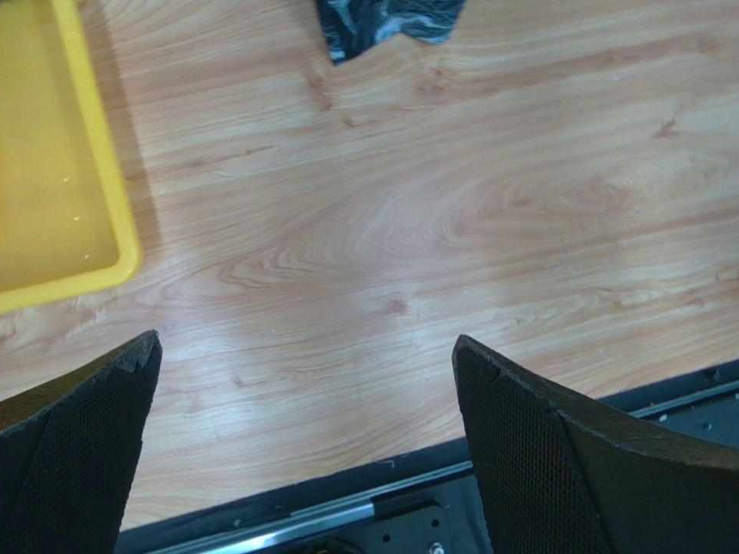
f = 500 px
The yellow bin at pixel x=56, y=248 is the destination. Which way should the black patterned garment at pixel x=422, y=24 be pushed: left or right?
[A] left
[B] right
-> A
After the gripper moves 0.53 meters in its pointing direction, are the fingertips beyond the point level with the black patterned garment at pixel x=422, y=24?
[A] No
[B] Yes
-> B
To bring the yellow bin at pixel x=56, y=248 over to the black patterned garment at pixel x=422, y=24, does the robot need to move it down or up in the image?
[A] up
[B] down
-> A
